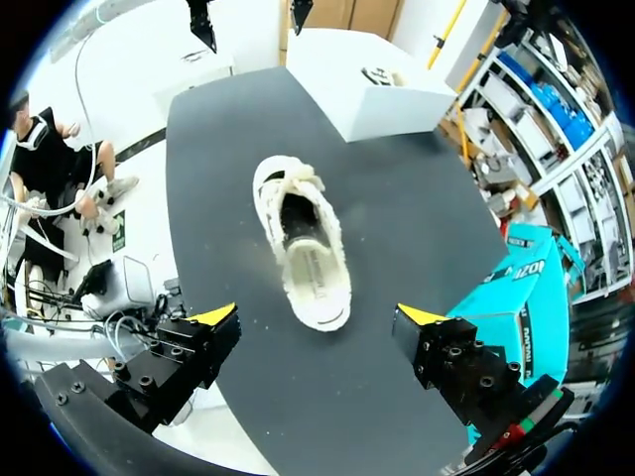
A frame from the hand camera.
Question: In terms of distance to the camera, which is greater: the shoe at (303, 248) or the white shoebox at (367, 99)?
Answer: the white shoebox

Question: What is the depth value of the surface at (250, 324) in inches?
Answer: 10in

Question: Length of the straight line joining the shoe at (303, 248) and the white shoebox at (367, 99) in inches?
Answer: 11in

Question: farther from camera: the surface at (265, 112) than the surface at (476, 159)?
Answer: no

